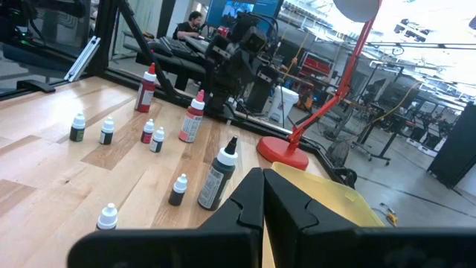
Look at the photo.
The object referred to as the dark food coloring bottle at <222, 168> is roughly 4.6 in long.
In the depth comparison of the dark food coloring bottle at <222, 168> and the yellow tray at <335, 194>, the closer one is the dark food coloring bottle.
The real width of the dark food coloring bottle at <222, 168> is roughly 1.2 in.
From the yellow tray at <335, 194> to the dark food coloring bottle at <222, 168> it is 10.3 in.
